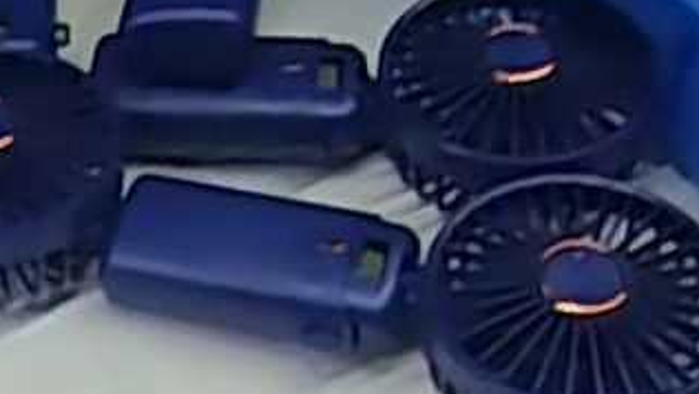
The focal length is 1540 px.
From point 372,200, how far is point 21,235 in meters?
0.12

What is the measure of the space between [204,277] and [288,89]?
0.08 metres

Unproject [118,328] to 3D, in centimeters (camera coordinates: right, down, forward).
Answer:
(-7.1, 4.1, 47.4)

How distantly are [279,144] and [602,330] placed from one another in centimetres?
13.1

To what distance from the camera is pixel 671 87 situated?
0.52 metres

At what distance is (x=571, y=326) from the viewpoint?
44.3 cm

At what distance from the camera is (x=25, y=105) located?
48.1 cm

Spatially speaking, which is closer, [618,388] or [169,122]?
[618,388]

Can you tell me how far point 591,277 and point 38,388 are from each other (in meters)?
0.17

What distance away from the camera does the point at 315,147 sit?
51.1 cm

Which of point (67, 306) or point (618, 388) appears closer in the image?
point (618, 388)

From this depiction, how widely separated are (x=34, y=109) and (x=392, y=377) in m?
0.14

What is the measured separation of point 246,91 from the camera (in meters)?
0.51

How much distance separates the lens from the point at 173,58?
1.654 feet

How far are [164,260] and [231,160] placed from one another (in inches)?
2.57

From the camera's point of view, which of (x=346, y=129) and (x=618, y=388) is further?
(x=346, y=129)

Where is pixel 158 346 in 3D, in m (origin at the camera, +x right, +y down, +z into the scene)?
(-0.059, 0.046, 0.471)

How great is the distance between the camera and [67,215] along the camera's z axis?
45.6 centimetres

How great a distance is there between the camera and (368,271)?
47.0cm

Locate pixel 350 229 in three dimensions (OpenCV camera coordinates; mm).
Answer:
(0, 10, 476)

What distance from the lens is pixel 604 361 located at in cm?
43.6
